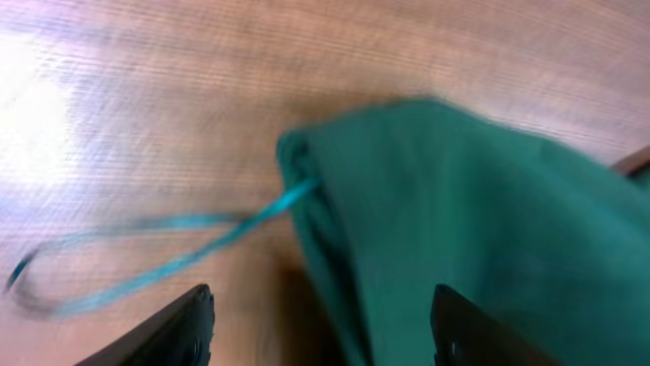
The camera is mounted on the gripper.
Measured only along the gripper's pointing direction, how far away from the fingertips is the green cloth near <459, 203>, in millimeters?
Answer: Estimated 76 mm.
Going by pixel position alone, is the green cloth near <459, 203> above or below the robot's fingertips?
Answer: In the image, the green cloth near <459, 203> is above the robot's fingertips.
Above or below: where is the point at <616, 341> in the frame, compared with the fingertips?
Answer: In the frame, the point at <616, 341> is below the fingertips.
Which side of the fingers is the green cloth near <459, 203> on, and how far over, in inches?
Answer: Just about 3 in to the right.
